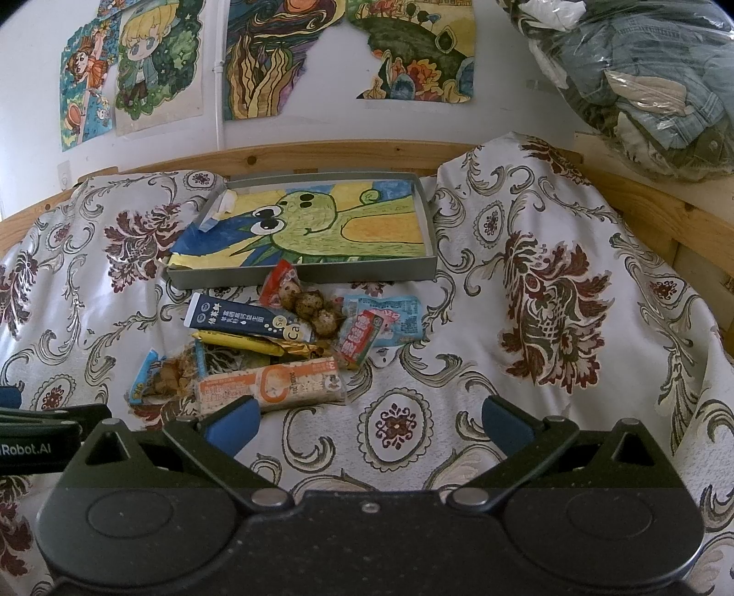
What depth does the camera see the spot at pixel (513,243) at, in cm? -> The z-distance from the camera to the spot at pixel (513,243) is 35 cm.
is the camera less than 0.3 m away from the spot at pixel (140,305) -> no
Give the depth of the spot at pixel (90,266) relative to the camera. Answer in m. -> The distance between the lens and the spot at pixel (90,266) is 0.38 m.
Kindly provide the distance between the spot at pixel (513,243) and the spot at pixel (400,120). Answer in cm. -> The distance separating the spot at pixel (513,243) and the spot at pixel (400,120) is roughly 43 cm.
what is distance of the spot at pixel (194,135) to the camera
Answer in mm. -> The estimated depth of the spot at pixel (194,135) from the camera is 614 mm.
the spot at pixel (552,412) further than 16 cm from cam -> yes
